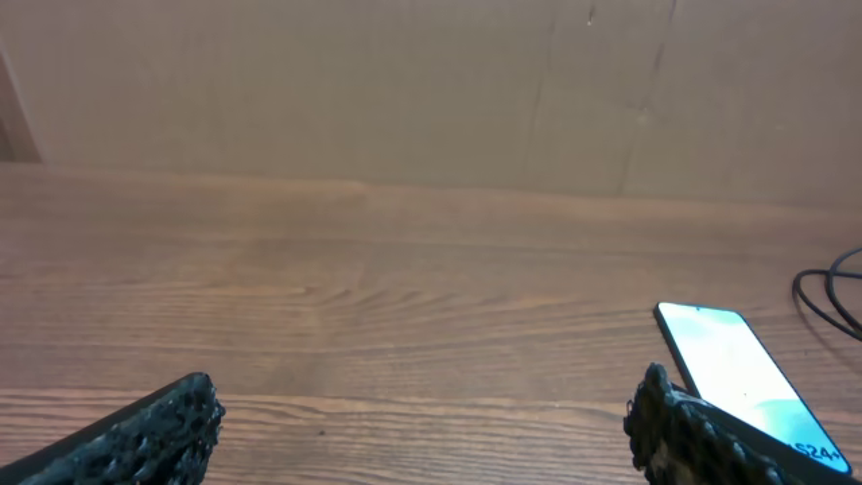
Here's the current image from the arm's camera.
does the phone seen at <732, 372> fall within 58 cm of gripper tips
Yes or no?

Yes

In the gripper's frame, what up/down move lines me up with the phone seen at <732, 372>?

Down: 16.1 cm

